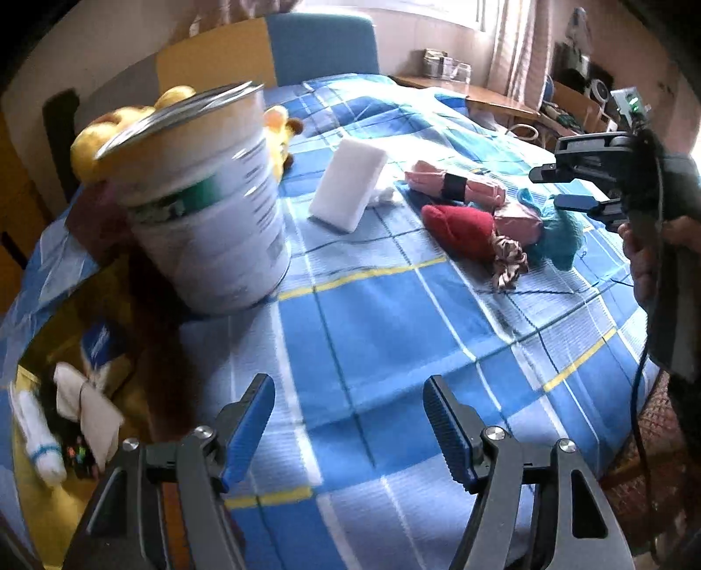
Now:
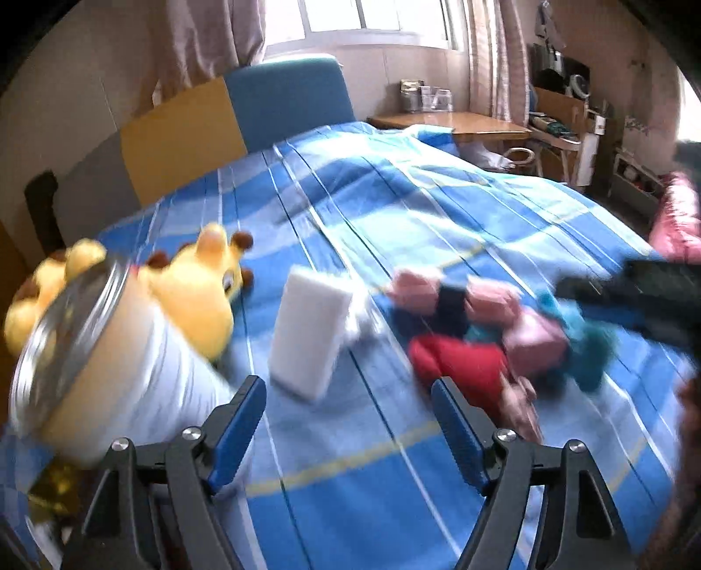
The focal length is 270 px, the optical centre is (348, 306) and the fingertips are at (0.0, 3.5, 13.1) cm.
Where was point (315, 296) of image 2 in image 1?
[360, 152]
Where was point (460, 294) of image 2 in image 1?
[462, 181]
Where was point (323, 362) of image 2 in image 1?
[359, 199]
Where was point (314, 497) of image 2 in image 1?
[342, 295]
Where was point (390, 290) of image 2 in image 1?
[409, 172]
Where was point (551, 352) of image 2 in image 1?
[530, 228]
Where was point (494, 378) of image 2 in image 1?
[488, 232]
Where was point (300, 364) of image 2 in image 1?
[339, 202]
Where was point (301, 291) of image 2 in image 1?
[349, 149]
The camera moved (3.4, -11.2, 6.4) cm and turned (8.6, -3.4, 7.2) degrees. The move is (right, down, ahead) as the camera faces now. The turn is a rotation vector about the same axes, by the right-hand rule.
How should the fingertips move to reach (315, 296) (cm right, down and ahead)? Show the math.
Match in image 1: (360, 152)
Lens distortion: too large to triangulate
Estimated depth ≈ 20.2 cm
Right of the camera = (x − centre x) × depth / focal length = (315 − 348) × 20.2 / 270 = -2.5 cm
Down from the camera = (y − centre y) × depth / focal length = (296 − 306) × 20.2 / 270 = -0.7 cm
From the fingertips = (right, down, depth) − fingertips = (-2.5, -0.7, 20.2) − (0.0, 3.5, 13.1) = (-2.5, -4.2, 7.1) cm
Would the fingertips close on that exact spot? no
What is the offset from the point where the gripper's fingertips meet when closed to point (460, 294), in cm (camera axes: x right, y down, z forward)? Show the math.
Match in image 1: (462, 181)
Lens distortion: too large to triangulate
Estimated depth ≈ 22.0 cm
Right of the camera ≈ 9.7 cm
Down from the camera ≈ -1.0 cm
From the fingertips = (right, down, depth) − fingertips = (9.7, -1.0, 22.0) − (0.0, 3.5, 13.1) = (9.7, -4.5, 8.9) cm
Would the fingertips close on that exact spot? no
